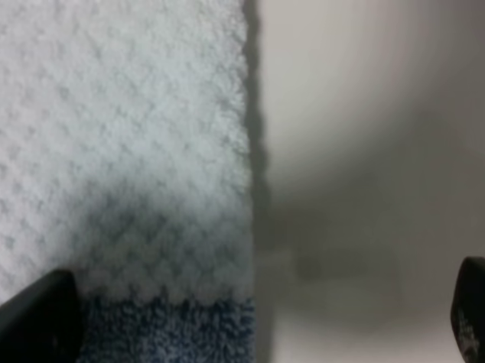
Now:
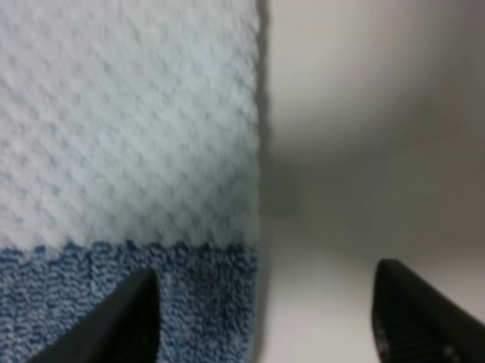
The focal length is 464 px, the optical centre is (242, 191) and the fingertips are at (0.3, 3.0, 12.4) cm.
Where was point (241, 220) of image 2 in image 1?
[229, 271]
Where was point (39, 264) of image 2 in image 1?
out of view
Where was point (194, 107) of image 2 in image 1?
[171, 136]
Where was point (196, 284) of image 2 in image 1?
[178, 351]
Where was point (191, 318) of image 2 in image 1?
out of view
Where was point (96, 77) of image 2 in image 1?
[51, 104]
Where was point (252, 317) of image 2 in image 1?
out of view
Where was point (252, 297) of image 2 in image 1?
out of view
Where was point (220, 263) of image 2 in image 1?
[205, 325]
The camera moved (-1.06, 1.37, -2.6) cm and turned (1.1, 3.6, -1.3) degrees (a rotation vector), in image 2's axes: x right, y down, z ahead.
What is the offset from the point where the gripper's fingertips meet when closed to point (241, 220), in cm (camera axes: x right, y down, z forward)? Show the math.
Same point in image 1: (229, 271)
Lens distortion: small
Without the rotation = (229, 271) rotated by (-1.1, -3.6, 1.3) degrees = (198, 280)
Parallax in y = 280 - 220 = 60 px
Pixels from centre = 280 - 191 = 89 px
Depth = (focal length · move down - pixels from centre · move ahead) / parallax = (464 · 1.37 - 89 · (-2.6)) / 60 = (635.68 - (-231.4)) / 60 = 867.08 / 60 = 14.5 cm
Right of the camera = (x - centre x) · depth / focal length = (241 - 242) · 14.5 / 464 = 0.0 cm
Down from the camera = (y - centre y) · depth / focal length = (220 - 191) · 14.5 / 464 = 0.9 cm
Offset = (right, down, depth) - fingertips = (0.0, 0.9, 14.5) - (0.3, 3.0, 12.4) = (-0.3, -2.1, 2.1) cm
Between the fingers? no
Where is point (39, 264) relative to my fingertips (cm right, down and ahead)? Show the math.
Same point in image 1: out of view, so can't triangulate
Depth ≈ 14.0 cm
Right of the camera = (x - centre x) · depth / focal length = (39 - 242) · 14.0 / 464 = -6.1 cm
Down from the camera = (y - centre y) · depth / focal length = (264 - 191) · 14.0 / 464 = 2.2 cm
Offset = (right, down, depth) - fingertips = (-6.1, 2.2, 14.0) - (0.3, 3.0, 12.4) = (-6.4, -0.8, 1.6) cm
Between the fingers? no
